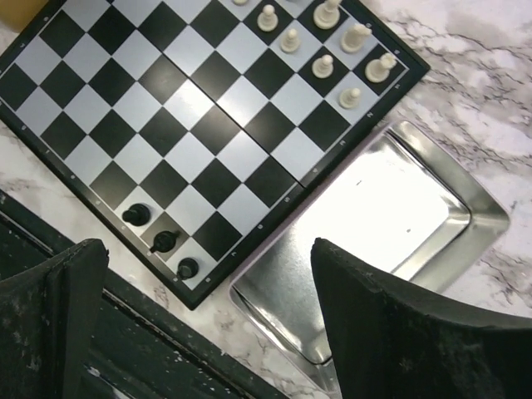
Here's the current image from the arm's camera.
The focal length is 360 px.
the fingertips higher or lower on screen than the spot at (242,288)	higher
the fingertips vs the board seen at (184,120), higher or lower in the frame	lower
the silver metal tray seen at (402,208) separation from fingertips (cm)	22.4
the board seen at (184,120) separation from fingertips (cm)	18.0
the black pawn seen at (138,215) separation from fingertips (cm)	16.6
